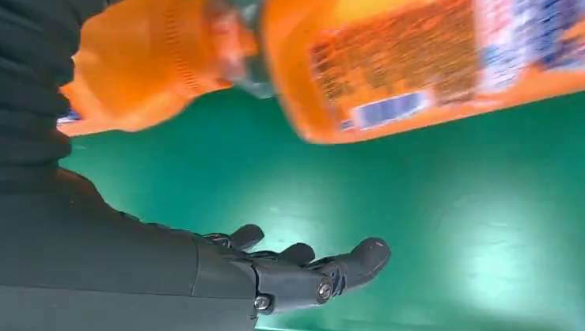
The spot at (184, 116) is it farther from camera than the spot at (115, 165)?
No.
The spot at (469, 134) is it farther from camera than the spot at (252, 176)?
No.
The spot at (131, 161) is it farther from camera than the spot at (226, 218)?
No.
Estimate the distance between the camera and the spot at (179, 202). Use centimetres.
Approx. 33.5 cm.
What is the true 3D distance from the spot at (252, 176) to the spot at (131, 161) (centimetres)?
Approx. 10.4 cm.
